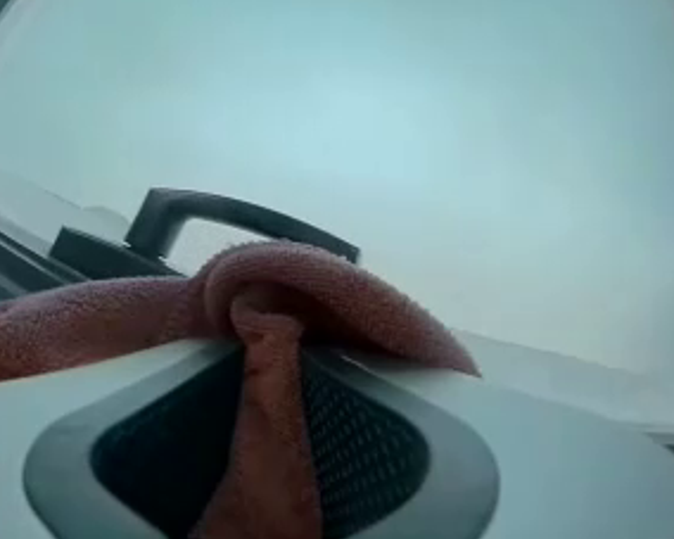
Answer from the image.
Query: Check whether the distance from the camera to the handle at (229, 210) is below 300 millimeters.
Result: Yes.
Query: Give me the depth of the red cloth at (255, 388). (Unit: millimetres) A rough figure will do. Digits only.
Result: 106
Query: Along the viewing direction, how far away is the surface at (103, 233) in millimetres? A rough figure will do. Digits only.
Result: 208
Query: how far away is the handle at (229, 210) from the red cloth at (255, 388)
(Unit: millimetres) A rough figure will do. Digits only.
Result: 94
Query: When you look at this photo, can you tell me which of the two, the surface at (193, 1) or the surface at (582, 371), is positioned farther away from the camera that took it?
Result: surface at (193, 1)
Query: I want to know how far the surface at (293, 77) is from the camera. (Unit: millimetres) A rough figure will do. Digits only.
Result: 220
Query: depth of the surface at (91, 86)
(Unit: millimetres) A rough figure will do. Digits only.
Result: 227
